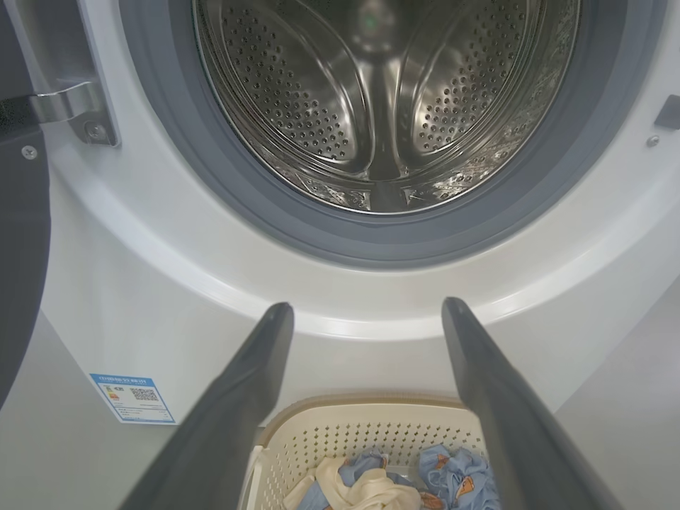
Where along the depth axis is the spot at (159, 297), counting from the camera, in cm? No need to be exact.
32

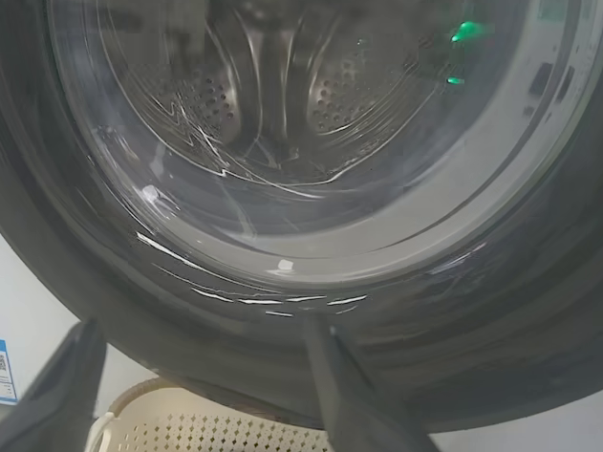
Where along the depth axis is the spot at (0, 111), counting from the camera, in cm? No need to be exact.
31

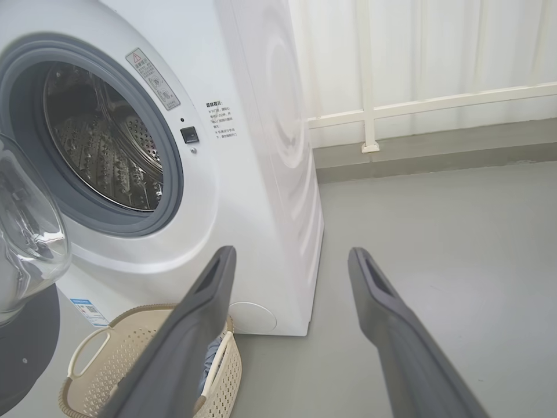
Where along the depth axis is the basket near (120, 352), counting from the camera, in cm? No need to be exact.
59

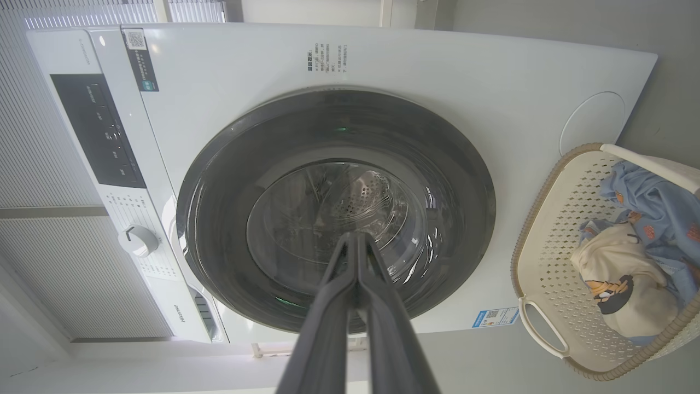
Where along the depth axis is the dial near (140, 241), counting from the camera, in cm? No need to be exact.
42

